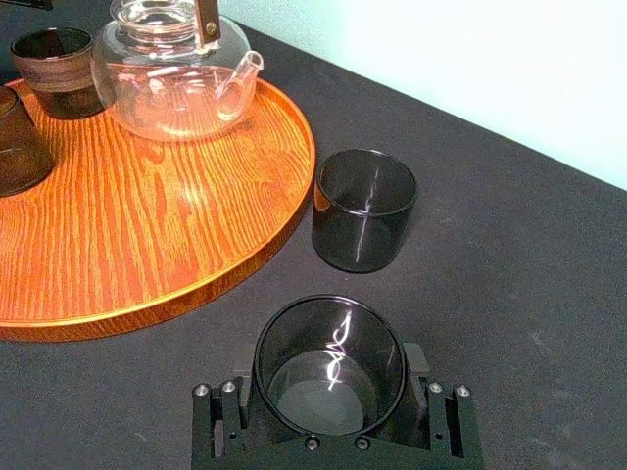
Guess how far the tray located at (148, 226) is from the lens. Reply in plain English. 283 millimeters or so.
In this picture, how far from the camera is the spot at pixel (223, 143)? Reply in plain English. Close to 354 millimeters.
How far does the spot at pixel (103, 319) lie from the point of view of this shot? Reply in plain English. Close to 213 millimeters.
